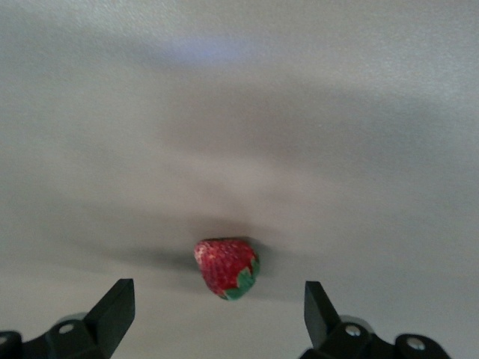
The move that takes the tool tip to the strawberry, in its own frame, is 0.4cm to the right, 2.0cm up and 1.3cm back.
